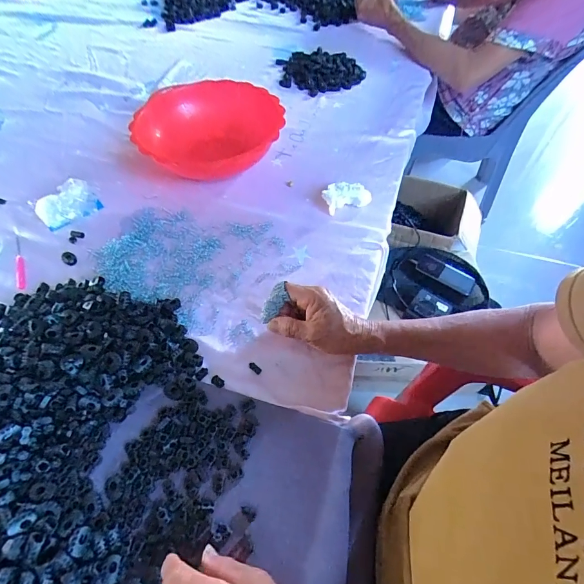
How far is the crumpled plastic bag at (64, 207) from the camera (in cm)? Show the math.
Opposite edges: (42, 222), (92, 189)
True span ≈ 9.1 cm
Span in pixels = sqrt((92 - 42)^2 + (222 - 189)^2) = 60 px
Focal length ≈ 360 px
Depth = focal length * true span / span in pixels = 360 * 9.1 / 60 = 54.6 cm
